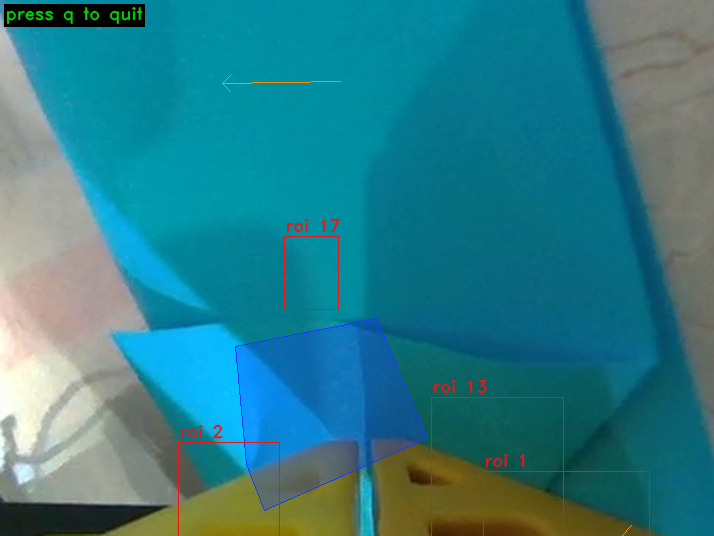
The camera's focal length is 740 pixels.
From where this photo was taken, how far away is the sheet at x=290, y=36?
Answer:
Roughly 70mm
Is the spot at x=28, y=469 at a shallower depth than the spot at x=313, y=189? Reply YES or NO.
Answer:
NO
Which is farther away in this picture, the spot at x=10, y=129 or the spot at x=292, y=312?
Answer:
The spot at x=10, y=129
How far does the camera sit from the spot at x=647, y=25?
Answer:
Roughly 47mm
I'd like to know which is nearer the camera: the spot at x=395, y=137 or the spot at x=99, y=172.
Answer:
The spot at x=395, y=137
